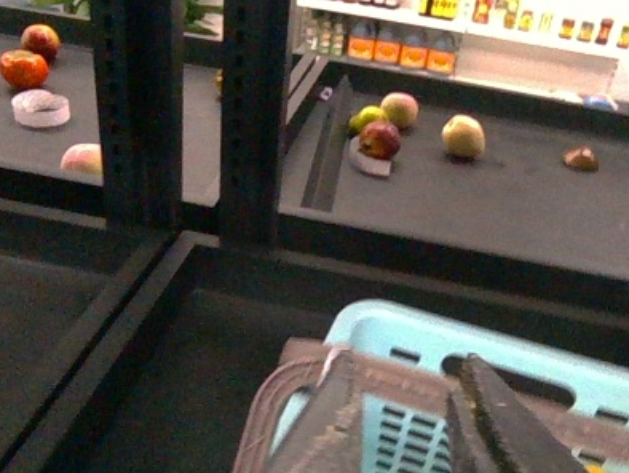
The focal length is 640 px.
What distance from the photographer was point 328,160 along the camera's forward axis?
116.3 cm

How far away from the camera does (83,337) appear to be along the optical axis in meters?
0.646

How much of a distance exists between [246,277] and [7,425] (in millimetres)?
332

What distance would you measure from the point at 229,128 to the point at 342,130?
0.567 m

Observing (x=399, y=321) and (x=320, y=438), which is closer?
(x=320, y=438)

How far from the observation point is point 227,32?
698 millimetres

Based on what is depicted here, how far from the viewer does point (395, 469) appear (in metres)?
0.560

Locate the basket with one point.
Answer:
(564,411)

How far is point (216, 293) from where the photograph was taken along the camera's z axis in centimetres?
82.9

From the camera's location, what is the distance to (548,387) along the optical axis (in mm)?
499

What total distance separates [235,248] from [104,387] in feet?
0.830

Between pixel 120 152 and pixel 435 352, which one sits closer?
pixel 435 352

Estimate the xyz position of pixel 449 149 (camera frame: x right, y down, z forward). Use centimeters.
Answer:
(27.3, -17.6, 127.4)

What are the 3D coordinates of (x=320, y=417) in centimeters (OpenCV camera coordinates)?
(0.1, 2.4, 8.5)

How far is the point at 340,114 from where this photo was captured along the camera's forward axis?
135.5 cm

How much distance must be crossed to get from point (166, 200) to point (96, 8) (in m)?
0.249

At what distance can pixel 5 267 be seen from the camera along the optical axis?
33.02 inches

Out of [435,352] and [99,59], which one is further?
[99,59]
